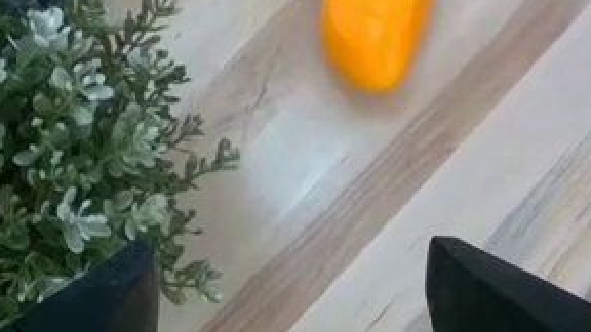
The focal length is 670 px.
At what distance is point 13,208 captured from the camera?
20.7cm

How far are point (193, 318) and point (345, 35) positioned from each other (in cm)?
17.6

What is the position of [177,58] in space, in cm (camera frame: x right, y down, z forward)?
(-7.3, -6.6, 40.0)

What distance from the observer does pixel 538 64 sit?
385 mm

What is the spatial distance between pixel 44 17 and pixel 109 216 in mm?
65

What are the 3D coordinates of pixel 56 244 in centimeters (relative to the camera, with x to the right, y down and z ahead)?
(-7.9, 2.6, 21.2)

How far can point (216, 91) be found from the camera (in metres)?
0.394

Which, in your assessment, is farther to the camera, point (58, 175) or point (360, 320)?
point (360, 320)

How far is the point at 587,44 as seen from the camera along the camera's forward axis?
385 mm

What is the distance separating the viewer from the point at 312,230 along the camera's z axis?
0.376 metres

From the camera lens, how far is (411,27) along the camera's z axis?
350mm

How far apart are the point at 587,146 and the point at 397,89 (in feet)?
0.348

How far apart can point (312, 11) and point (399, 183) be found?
0.115 meters

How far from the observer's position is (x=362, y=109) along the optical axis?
0.386 m

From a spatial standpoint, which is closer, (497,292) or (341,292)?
(497,292)

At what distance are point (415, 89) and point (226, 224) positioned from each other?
0.133m

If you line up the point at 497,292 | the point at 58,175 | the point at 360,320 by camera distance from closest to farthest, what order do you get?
the point at 497,292 < the point at 58,175 < the point at 360,320

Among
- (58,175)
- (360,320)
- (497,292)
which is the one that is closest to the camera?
(497,292)

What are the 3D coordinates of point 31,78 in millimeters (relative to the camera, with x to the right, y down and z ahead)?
(-86, -28, 207)

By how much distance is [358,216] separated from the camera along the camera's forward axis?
1.233ft

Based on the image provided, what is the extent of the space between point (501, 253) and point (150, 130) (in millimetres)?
225

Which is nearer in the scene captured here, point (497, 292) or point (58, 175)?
point (497, 292)

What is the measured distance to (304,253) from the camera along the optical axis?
0.374 metres
